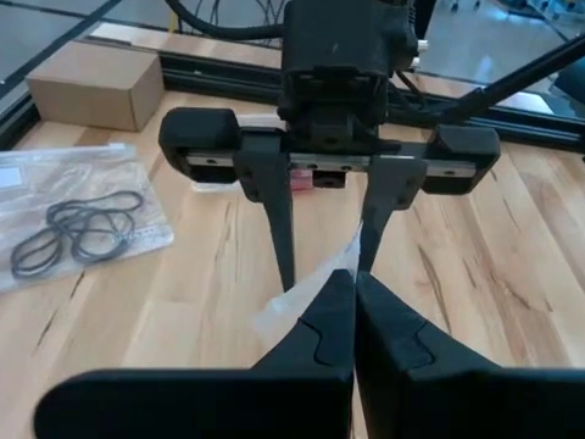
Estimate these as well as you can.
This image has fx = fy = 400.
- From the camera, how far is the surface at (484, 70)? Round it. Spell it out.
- Two hundred sixty-three centimetres
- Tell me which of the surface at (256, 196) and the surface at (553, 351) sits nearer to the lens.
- The surface at (256, 196)
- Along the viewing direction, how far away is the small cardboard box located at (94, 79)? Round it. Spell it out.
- Forty-four centimetres
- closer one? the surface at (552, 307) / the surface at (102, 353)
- The surface at (102, 353)
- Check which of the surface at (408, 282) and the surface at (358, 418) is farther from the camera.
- The surface at (408, 282)
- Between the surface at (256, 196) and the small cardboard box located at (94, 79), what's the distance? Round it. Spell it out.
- Thirty-one centimetres
